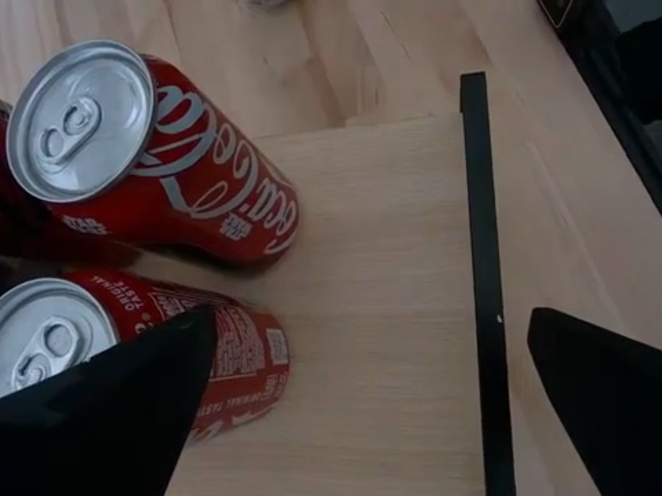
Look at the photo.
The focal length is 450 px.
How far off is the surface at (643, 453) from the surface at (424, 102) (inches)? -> 14.4
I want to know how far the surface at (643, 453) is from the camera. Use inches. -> 2.8
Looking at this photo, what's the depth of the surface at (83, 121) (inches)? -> 5.3
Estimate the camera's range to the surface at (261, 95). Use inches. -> 17.4
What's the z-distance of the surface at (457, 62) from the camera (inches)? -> 15.6
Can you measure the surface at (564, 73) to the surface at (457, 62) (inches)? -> 3.5
